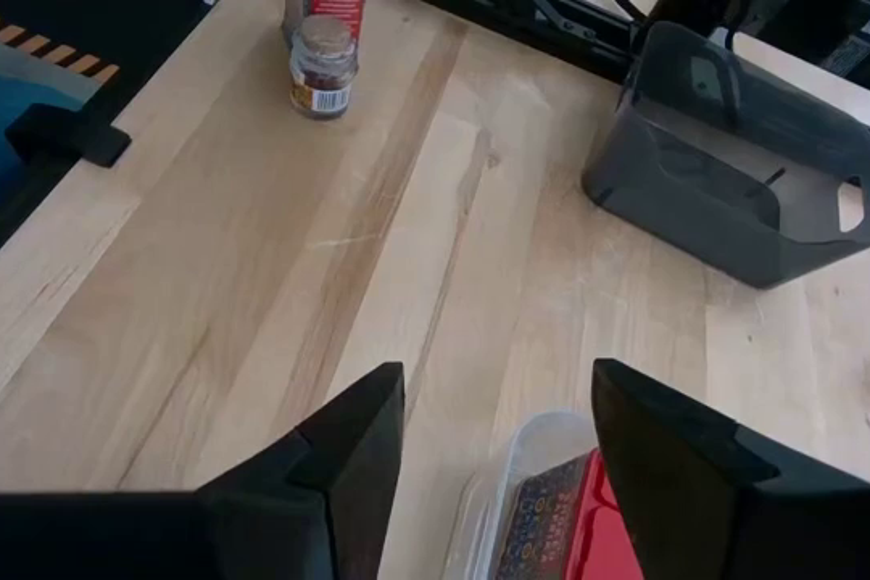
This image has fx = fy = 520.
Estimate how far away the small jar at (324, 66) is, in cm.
33.9
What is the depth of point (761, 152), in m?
0.46
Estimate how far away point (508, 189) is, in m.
0.39
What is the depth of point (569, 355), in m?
0.33
